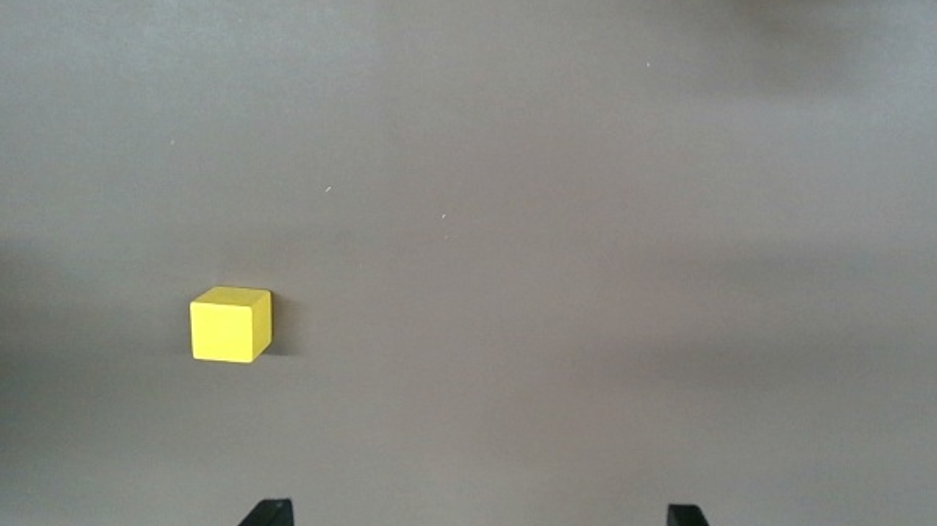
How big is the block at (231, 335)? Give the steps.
True span: about 6.5 cm
Opposite edges: (231, 287), (231, 362)
Span in the image = 362 - 287 = 75 px
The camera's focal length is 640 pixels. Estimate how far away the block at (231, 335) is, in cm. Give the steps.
Depth = focal length * true span / span in the image = 640 * 6.5 / 75 = 55.5 cm
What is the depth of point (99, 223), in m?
0.533
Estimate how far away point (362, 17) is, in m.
0.494
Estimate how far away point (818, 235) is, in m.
0.558
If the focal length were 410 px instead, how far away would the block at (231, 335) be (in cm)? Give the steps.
Depth = focal length * true span / span in the image = 410 * 6.5 / 75 = 35.5 cm
